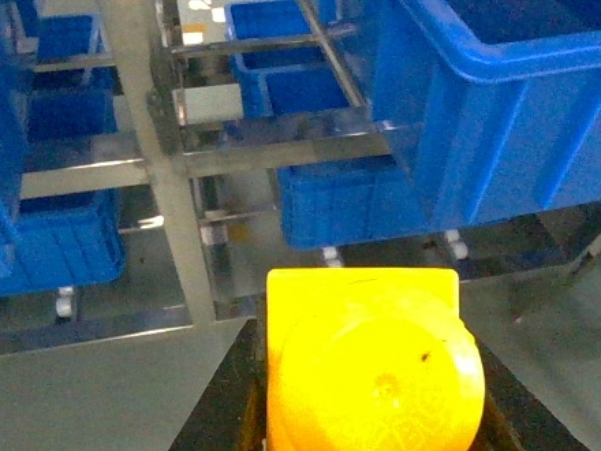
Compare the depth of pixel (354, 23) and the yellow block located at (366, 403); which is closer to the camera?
the yellow block located at (366, 403)
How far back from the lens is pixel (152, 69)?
approx. 425mm
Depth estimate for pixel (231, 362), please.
approx. 84mm
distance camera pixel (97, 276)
approx. 877mm
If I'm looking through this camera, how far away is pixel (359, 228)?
approx. 924mm
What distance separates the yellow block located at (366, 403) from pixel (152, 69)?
approx. 405mm
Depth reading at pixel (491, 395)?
approx. 77mm
